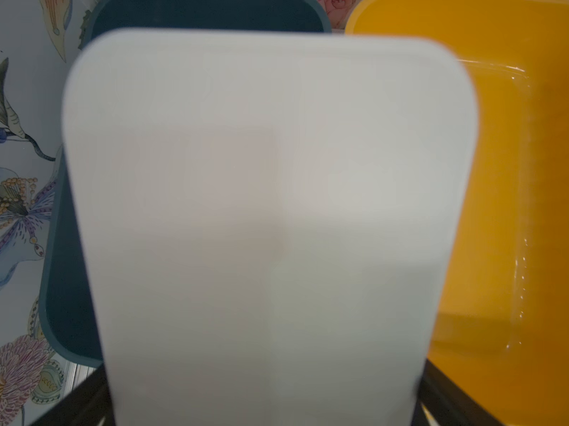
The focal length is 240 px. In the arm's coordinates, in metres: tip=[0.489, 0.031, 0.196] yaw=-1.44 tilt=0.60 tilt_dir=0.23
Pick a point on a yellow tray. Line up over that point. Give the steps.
Yellow tray: pixel (523, 336)
Where the gripper would land: (278, 276)
Error right in the picture ≈ 0.256 m
Error up in the picture ≈ -0.056 m
Picture right, in the arm's axes = (cos(yaw), sin(yaw)) = (cos(-1.44), sin(-1.44)) = (0.130, -0.991)
Picture up, in the arm's axes = (-sin(yaw), cos(yaw)) = (0.991, 0.130)
Move = error right × picture right + error up × picture up = 0.256 × (0.130, -0.991) + (-0.056) × (0.991, 0.130) = (-0.022, -0.261) m
Target = tip + move = (0.489, 0.031) + (-0.022, -0.261) = (0.467, -0.230) m
Length of the move = √((-0.022)² + (-0.261)²) = 0.262 m
Already lined up (within 0.02 m)? 0.262 ≥ 0.02, so no
